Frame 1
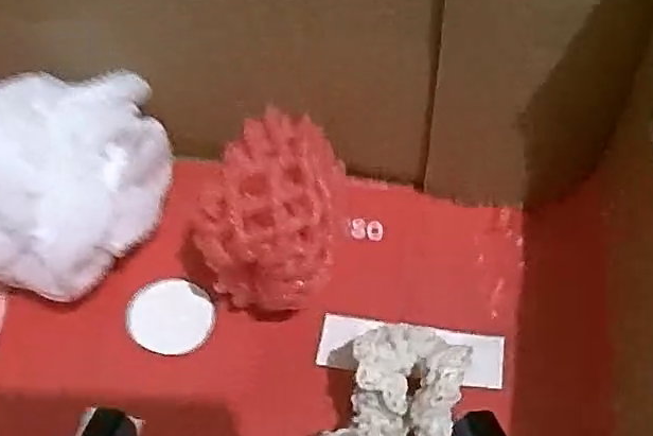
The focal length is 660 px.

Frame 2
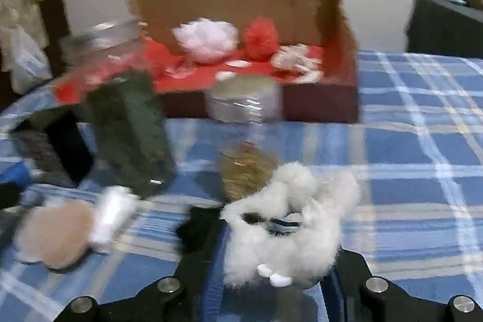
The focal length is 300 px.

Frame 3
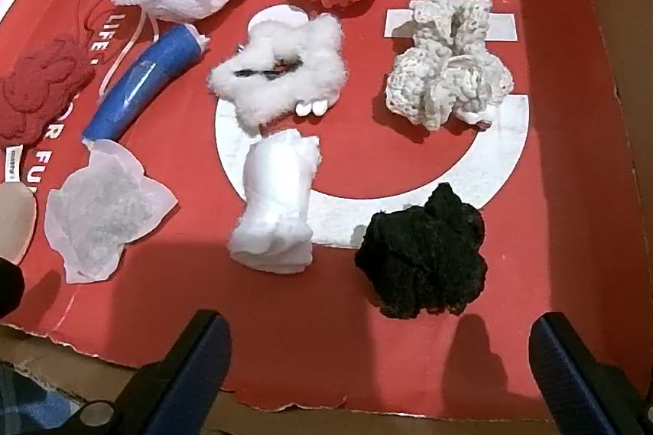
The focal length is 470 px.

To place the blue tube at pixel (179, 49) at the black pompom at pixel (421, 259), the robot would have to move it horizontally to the right in the image.
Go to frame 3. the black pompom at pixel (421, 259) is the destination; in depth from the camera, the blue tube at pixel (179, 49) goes closer
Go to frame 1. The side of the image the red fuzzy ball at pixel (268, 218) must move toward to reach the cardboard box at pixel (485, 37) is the right.
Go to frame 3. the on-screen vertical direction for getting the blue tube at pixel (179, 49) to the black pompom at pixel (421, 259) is down
